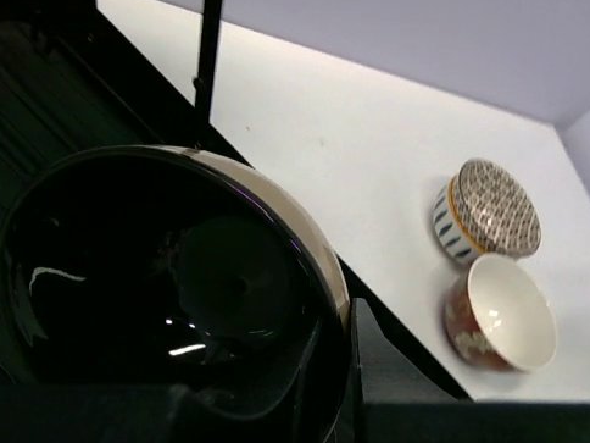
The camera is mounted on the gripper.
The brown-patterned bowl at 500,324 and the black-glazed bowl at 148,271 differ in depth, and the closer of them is the black-glazed bowl.
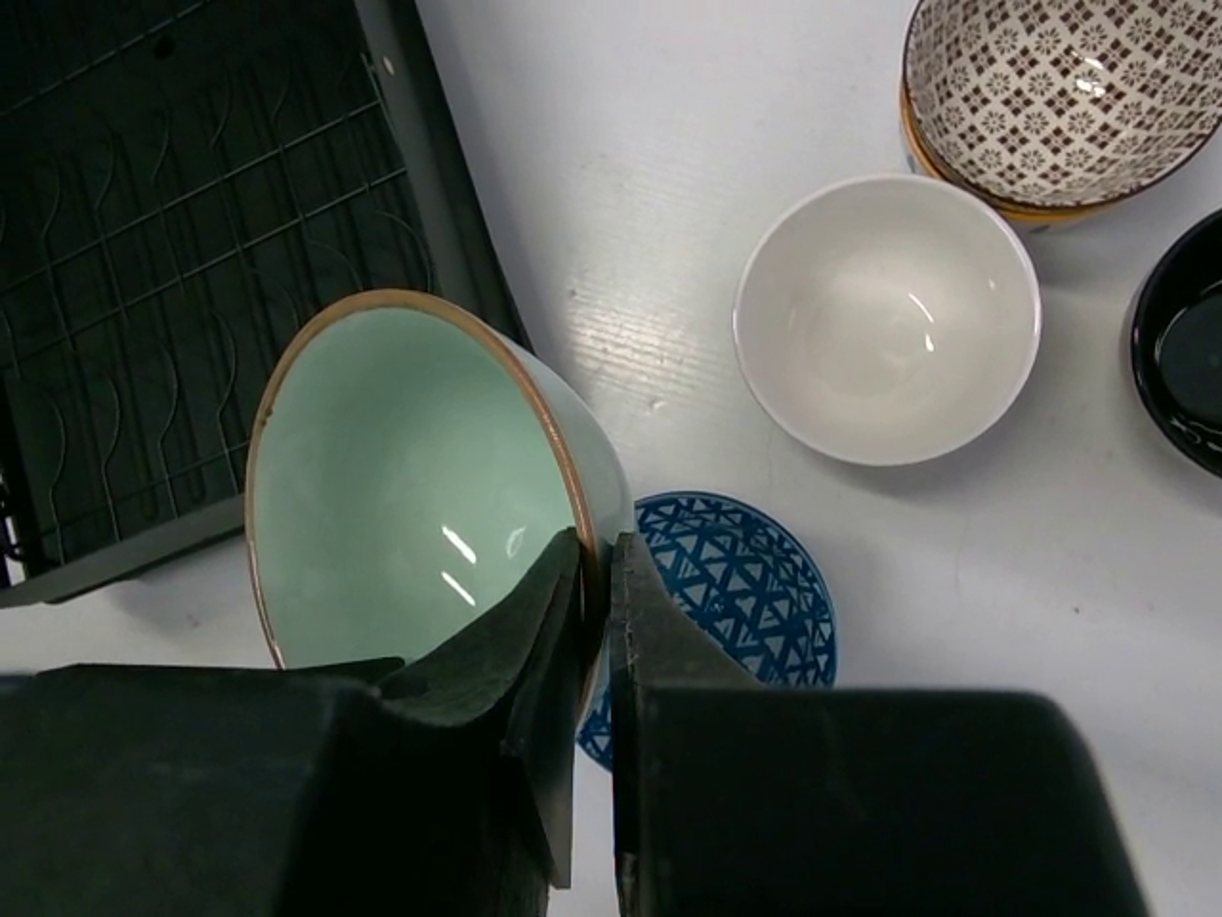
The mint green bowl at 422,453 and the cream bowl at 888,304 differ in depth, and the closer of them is the mint green bowl.
